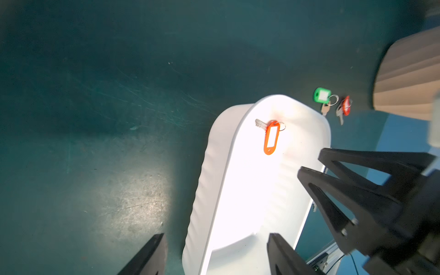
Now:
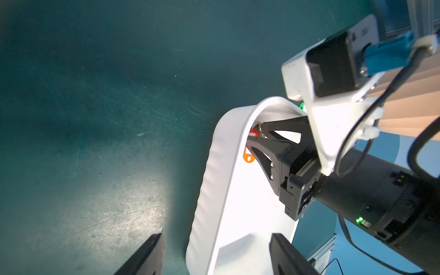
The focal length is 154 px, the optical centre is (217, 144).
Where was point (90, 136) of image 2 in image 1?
[80, 131]
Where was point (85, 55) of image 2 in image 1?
[67, 45]
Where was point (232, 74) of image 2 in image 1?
[234, 59]
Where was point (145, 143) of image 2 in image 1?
[139, 138]
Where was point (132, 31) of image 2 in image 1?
[117, 15]
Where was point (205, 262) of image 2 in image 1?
[202, 260]
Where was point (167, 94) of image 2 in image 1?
[161, 84]
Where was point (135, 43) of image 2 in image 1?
[121, 28]
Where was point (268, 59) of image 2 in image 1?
[276, 40]
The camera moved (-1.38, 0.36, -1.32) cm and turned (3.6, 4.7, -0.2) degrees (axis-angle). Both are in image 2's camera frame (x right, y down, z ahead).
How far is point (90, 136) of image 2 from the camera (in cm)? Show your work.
In image 1: (80, 131)
Lens distortion: small
With the camera's turn undone = (80, 131) rotated by (-3.6, -4.7, 0.2) degrees = (56, 140)
Disparity in x = 56 − 90 = -34 px
Pixels from centre = 56 − 217 = -161 px
Depth = (focal length × move right − pixels from centre × move ahead) ÷ disparity = (154 × (-1.38) − (-161) × (-1.32)) ÷ (-34) = (-212.52 − 212.52) ÷ (-34) = -425.04 ÷ (-34) = 12.5 cm
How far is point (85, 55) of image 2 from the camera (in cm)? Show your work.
In image 1: (67, 45)
Lens distortion: small, but non-square pixels can throw off triangulation
Depth ≈ 11.5 cm
